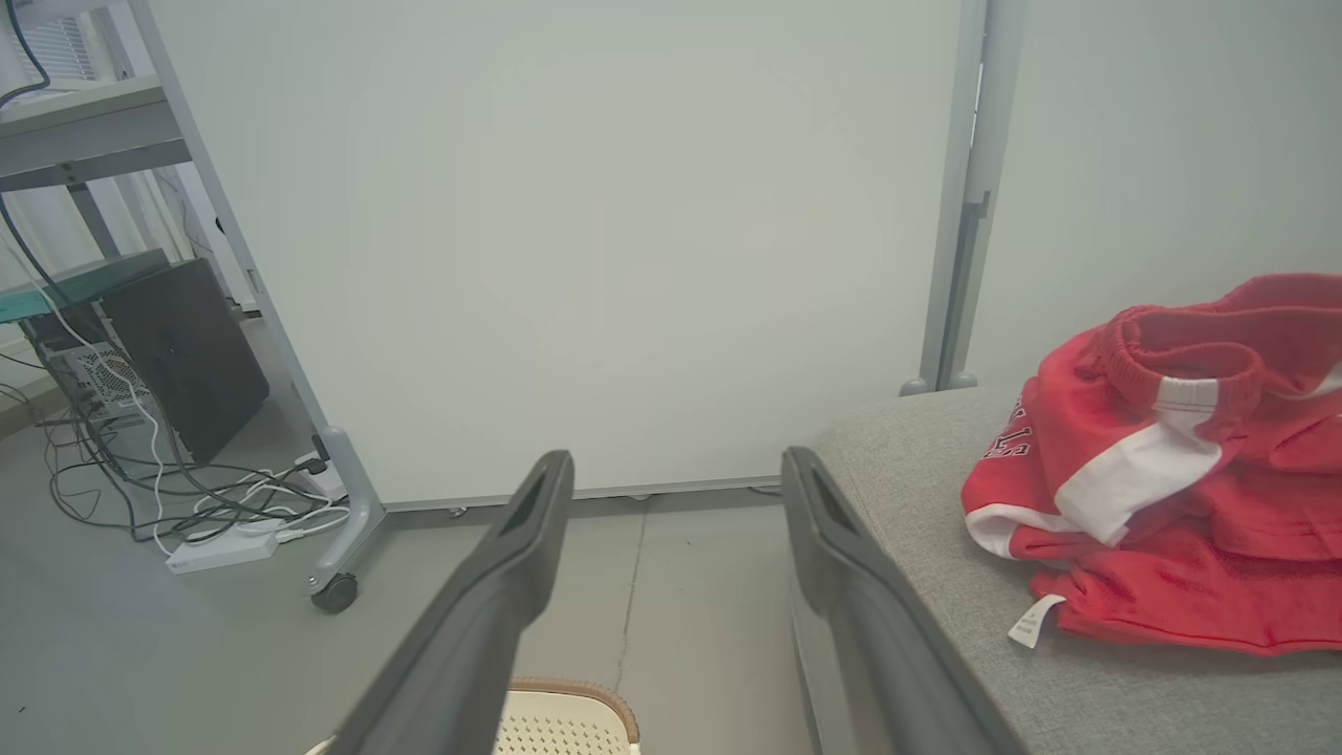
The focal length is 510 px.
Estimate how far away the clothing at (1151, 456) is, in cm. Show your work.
True size ≈ 16.2 cm
Opposite edges: (1151, 305), (1151, 642)
Size in pixels = 642 - 305 = 337 px
Depth = focal length × true size / size in pixels = 510 × 16.2 / 337 = 24.5 cm
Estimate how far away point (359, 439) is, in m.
0.866
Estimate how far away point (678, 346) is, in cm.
77.4
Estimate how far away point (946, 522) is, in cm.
35.2
